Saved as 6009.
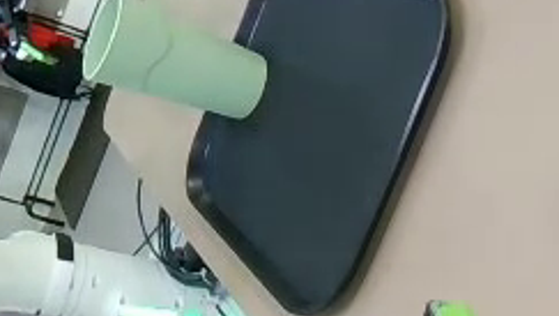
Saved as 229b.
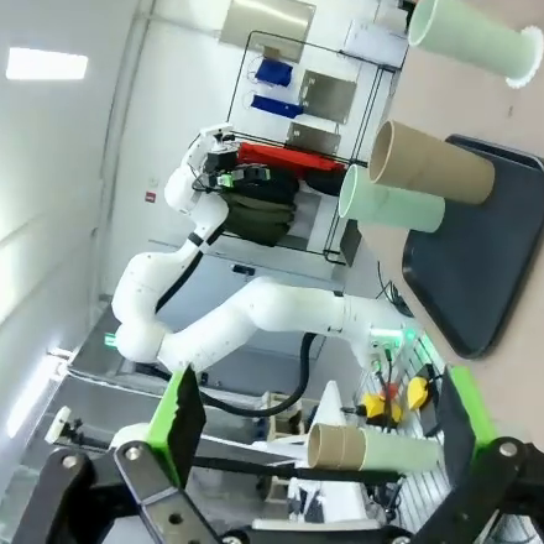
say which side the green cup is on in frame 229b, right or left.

right

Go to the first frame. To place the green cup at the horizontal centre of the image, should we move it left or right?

right

